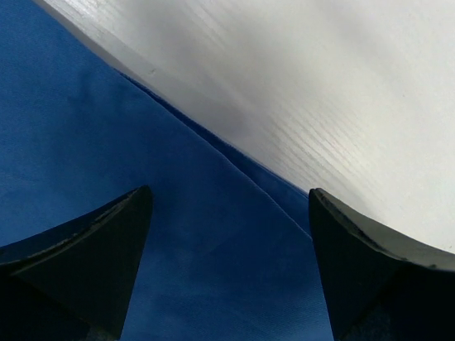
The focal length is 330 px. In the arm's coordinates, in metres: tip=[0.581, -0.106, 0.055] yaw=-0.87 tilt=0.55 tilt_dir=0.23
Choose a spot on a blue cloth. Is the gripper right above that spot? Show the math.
Blue cloth: at (73, 135)
Going straight down, the gripper lands at: (227, 187)
Offset right in the picture: about -0.067 m
Offset up in the picture: about 0.024 m
Picture right, in the arm's axes = (cos(yaw), sin(yaw)) = (cos(-0.87), sin(-0.87)) = (0.645, -0.764)
Picture up, in the arm's axes = (-sin(yaw), cos(yaw)) = (0.764, 0.645)
Move = offset right * picture right + offset up * picture up = -0.067 * (0.645, -0.764) + 0.024 * (0.764, 0.645) = (-0.025, 0.067) m
Target = tip + move = (0.581, -0.106) + (-0.025, 0.067) = (0.556, -0.039) m
Distance to move = sqrt((-0.025)^2 + 0.067^2) = 0.072 m
Lined up (within 0.02 m)? 0.072 >= 0.02, so no
